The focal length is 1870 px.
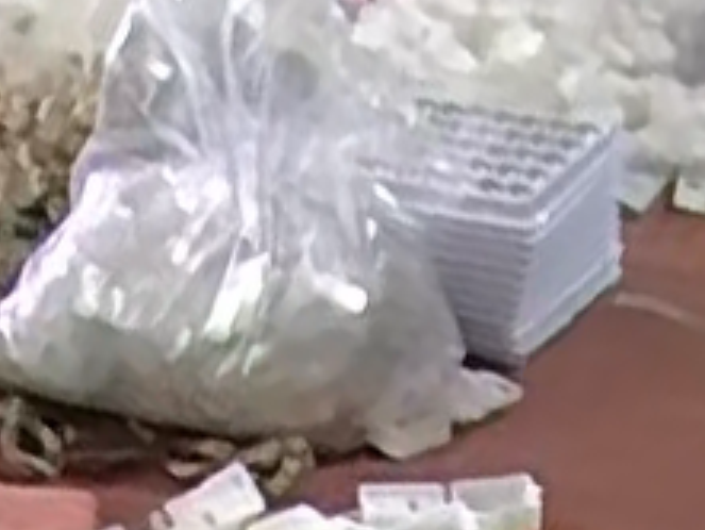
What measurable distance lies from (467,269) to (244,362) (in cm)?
10.0

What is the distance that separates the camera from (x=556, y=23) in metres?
0.87

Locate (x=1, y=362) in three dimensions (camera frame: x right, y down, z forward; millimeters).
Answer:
(-121, 34, 640)

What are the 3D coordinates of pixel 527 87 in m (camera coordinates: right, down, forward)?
(0.079, -0.080, 0.847)

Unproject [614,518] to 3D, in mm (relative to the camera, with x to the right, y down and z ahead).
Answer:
(82, 80, 593)

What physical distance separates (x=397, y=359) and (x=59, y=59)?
0.27 metres

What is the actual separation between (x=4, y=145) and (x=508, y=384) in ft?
0.70

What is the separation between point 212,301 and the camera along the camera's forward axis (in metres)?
0.61

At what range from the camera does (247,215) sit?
0.60 m

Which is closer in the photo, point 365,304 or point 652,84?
point 365,304

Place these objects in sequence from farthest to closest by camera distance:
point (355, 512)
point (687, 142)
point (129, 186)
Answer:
point (687, 142), point (129, 186), point (355, 512)

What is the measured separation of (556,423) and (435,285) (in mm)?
62

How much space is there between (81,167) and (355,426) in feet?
0.45

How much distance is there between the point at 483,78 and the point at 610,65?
0.06 meters

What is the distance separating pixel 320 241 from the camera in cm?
61.2

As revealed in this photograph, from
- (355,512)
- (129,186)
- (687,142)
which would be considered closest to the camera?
(355,512)

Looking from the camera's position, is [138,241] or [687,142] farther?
[687,142]

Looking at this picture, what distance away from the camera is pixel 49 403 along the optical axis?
63.5 cm

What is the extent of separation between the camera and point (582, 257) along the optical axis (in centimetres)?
72.0

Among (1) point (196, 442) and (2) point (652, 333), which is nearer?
(1) point (196, 442)

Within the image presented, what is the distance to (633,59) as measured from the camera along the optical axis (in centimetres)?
87.6

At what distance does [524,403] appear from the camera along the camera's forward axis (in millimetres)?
650

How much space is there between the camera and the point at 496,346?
2.193ft
